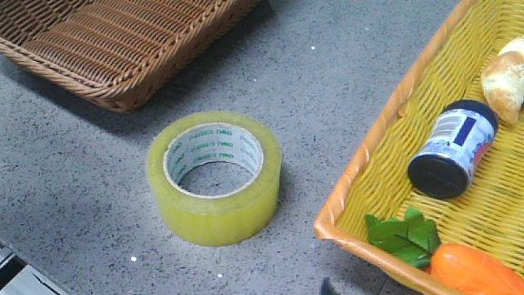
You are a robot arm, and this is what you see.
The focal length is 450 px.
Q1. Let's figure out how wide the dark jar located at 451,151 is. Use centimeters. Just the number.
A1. 4.2

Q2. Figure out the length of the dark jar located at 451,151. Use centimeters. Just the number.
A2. 8.8

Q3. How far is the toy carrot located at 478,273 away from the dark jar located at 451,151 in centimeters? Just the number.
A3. 9.9

